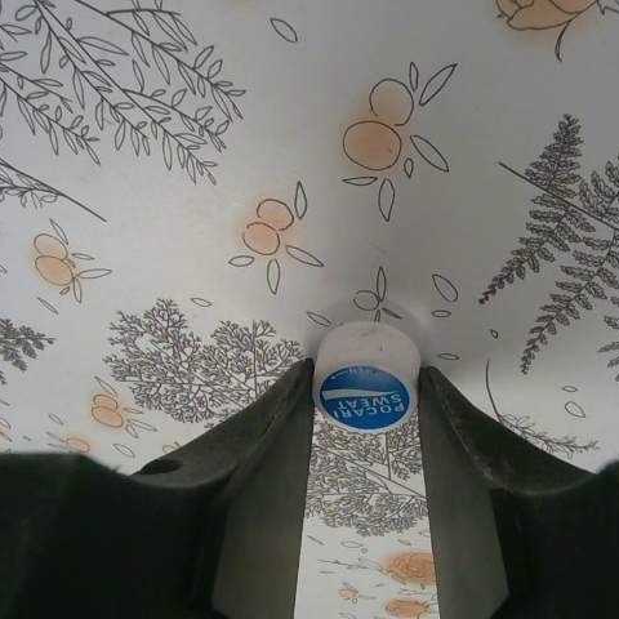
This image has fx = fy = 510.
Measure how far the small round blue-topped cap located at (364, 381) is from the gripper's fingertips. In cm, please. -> The Euclidean distance from the gripper fingertips to the small round blue-topped cap located at (364, 381) is 1.6 centimetres.
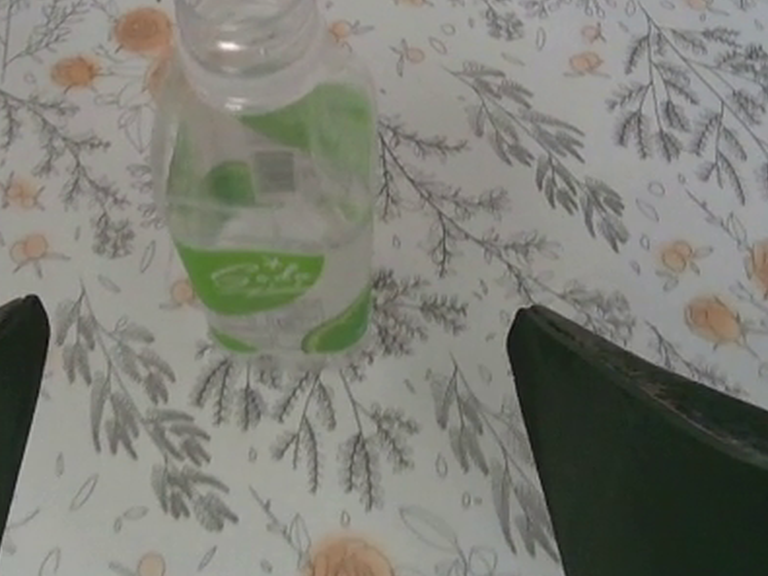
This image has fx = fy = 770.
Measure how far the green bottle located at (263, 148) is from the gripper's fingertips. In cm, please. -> The Euclidean distance from the gripper fingertips to the green bottle located at (263, 148) is 4.6 centimetres.
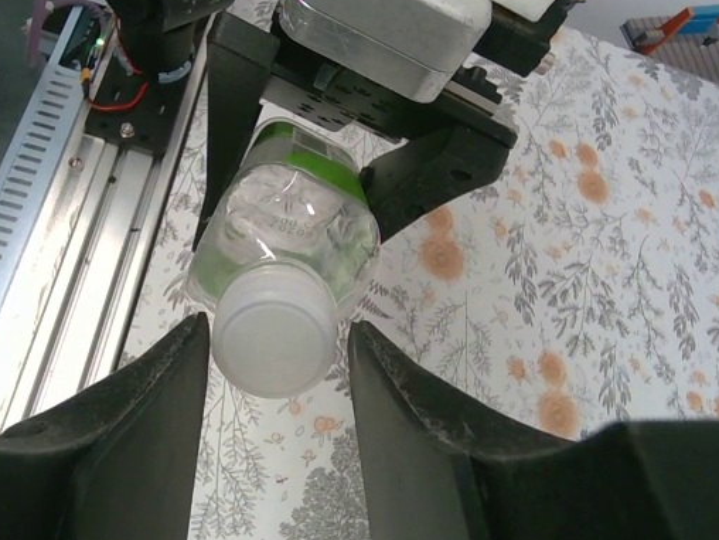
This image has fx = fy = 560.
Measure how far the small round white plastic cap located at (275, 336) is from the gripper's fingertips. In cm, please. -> The Euclidean distance from the gripper fingertips to the small round white plastic cap located at (275, 336) is 0.8 centimetres.
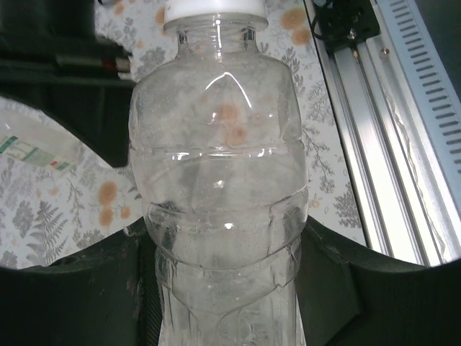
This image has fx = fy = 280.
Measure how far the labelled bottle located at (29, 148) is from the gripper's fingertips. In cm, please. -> The Euclidean distance from the gripper fingertips to the labelled bottle located at (29, 148) is 43.5 centimetres.
